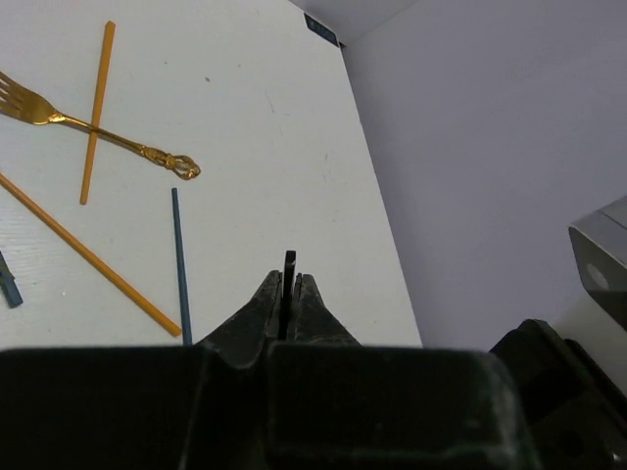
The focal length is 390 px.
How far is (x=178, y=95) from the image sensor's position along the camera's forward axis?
41.4 cm

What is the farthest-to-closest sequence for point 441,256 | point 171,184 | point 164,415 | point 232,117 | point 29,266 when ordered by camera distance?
point 441,256 > point 232,117 > point 171,184 > point 29,266 > point 164,415

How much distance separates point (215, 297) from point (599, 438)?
1.061ft

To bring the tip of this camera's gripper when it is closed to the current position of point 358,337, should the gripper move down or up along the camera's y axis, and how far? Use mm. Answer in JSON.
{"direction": "down", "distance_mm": 128}

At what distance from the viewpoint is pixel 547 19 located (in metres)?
0.630

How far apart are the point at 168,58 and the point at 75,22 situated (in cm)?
9.3

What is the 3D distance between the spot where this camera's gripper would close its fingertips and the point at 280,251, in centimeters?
33.2

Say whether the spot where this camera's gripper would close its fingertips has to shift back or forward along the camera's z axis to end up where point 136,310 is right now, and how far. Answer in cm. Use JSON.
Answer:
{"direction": "forward", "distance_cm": 16.9}

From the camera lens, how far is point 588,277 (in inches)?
5.34

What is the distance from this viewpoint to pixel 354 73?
2.761 feet

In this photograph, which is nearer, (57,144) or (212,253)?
(57,144)

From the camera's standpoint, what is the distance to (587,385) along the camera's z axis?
13.0 cm

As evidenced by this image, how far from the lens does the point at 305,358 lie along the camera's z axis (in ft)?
0.109

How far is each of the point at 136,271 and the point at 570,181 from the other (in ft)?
2.170

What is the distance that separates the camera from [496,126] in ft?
2.241

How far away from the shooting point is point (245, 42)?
1.749 ft

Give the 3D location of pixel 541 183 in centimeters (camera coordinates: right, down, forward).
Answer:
(40.0, -9.4, 64.8)

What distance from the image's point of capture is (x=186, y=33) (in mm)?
446

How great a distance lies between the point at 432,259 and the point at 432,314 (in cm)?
11.0

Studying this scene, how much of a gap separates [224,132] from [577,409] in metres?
0.420

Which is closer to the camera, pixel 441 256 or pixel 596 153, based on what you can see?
pixel 596 153

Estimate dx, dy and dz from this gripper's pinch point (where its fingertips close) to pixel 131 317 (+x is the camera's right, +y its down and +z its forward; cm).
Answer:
(-13.8, 4.8, 16.5)

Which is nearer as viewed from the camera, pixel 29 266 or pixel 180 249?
pixel 29 266

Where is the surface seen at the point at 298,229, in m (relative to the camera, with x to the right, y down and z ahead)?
(-0.011, -0.012, 0.519)

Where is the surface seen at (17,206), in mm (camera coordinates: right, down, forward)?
(-205, -23, 270)

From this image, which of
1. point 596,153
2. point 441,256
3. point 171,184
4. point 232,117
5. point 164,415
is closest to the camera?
point 164,415

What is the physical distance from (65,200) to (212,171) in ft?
0.519
